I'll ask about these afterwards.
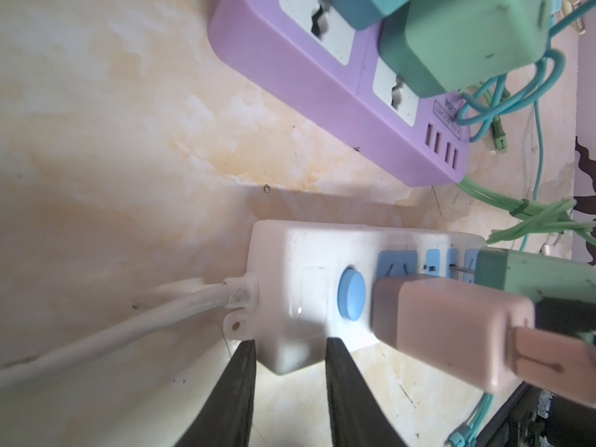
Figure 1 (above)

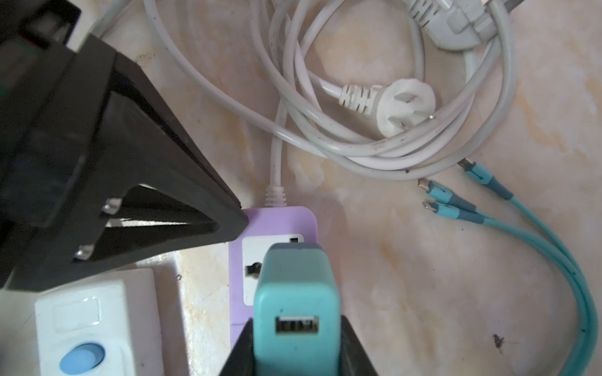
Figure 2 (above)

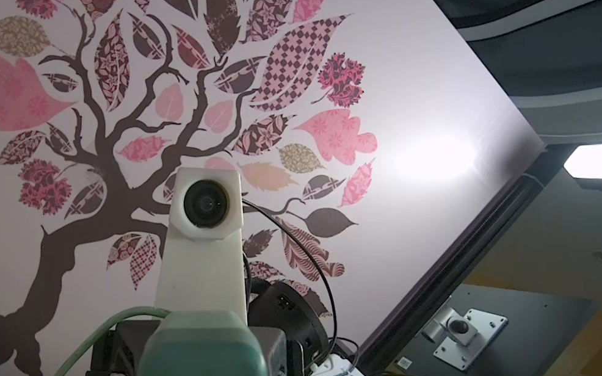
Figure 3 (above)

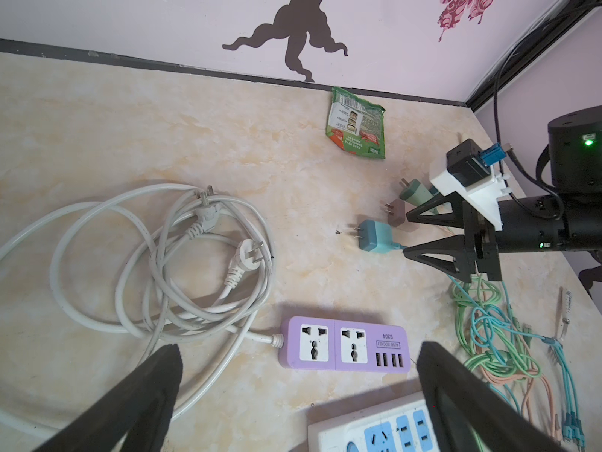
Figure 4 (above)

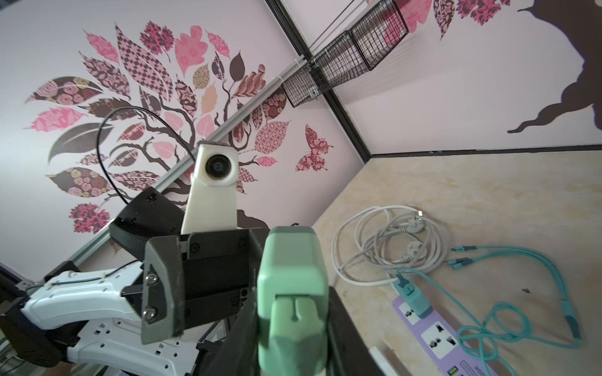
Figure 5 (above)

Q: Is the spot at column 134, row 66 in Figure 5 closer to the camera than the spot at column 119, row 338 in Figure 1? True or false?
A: False.
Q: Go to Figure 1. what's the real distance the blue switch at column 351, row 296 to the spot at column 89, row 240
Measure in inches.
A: 3.7 in.
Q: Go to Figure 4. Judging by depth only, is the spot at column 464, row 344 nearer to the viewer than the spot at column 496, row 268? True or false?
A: False.
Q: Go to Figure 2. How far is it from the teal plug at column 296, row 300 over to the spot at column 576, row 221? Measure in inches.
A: 8.2 in.
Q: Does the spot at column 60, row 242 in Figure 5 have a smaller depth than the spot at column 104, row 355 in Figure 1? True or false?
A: False.
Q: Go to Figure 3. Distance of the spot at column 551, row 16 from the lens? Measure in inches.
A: 86.3 in.
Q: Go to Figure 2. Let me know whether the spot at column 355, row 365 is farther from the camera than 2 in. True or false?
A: True.
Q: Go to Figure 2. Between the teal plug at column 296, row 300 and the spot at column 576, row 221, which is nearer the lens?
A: The teal plug at column 296, row 300.
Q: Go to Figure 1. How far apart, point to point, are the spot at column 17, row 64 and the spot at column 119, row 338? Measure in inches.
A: 3.2 in.
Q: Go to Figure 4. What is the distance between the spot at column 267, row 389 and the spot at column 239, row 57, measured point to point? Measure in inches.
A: 19.3 in.
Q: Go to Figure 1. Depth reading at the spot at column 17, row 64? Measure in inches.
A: 2.6 in.
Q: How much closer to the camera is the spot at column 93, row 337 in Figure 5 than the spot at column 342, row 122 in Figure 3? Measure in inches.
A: 16.5 in.
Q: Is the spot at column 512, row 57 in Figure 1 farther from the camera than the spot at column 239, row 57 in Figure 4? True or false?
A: False.
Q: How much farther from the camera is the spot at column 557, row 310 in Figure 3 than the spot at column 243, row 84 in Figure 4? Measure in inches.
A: 11.3 in.
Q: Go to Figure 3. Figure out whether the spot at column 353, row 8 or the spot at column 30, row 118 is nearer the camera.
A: The spot at column 30, row 118.
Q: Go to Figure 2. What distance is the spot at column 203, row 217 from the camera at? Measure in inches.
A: 4.9 in.
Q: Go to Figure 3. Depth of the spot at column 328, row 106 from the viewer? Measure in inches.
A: 29.7 in.
